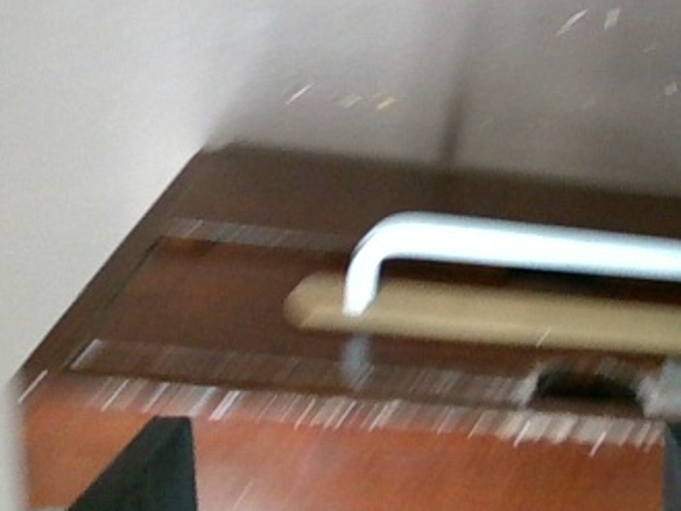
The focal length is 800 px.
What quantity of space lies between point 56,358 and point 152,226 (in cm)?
8.7

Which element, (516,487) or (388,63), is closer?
(516,487)

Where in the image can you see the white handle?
(576, 261)

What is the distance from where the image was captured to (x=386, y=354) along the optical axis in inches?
10.30

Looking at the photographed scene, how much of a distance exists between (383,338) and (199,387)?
0.060 metres

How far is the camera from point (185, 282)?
294mm

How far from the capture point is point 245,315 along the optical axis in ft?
0.912

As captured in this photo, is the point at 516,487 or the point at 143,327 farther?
the point at 143,327

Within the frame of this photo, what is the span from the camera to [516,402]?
244 mm

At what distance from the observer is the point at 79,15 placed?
411 mm

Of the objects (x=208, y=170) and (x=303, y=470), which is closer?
(x=303, y=470)

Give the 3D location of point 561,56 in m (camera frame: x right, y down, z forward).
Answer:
(0.113, -0.102, 0.395)

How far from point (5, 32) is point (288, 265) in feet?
0.713

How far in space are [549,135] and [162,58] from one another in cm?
20.4

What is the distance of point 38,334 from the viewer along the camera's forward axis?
1.619ft

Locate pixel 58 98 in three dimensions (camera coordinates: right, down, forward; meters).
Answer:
(-0.143, -0.082, 0.430)

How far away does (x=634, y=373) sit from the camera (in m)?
0.255

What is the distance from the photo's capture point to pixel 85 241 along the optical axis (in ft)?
1.525
